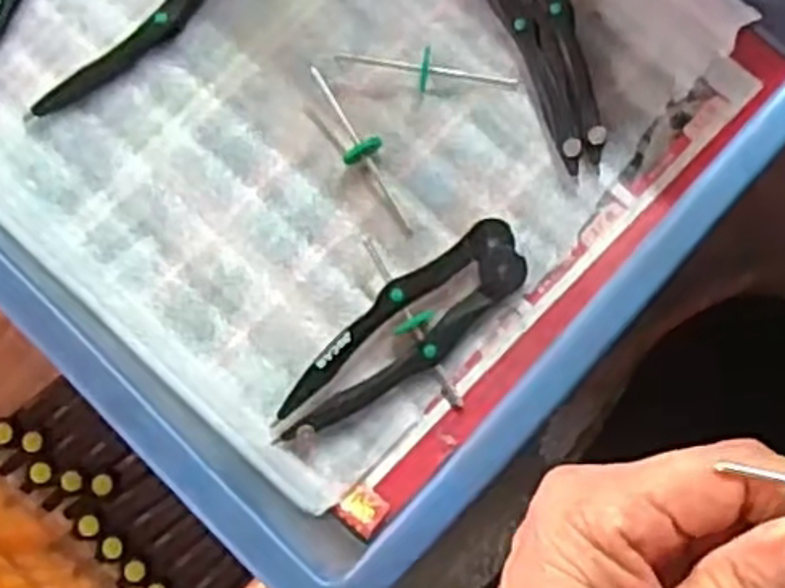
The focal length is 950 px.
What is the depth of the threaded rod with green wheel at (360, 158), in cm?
37.9
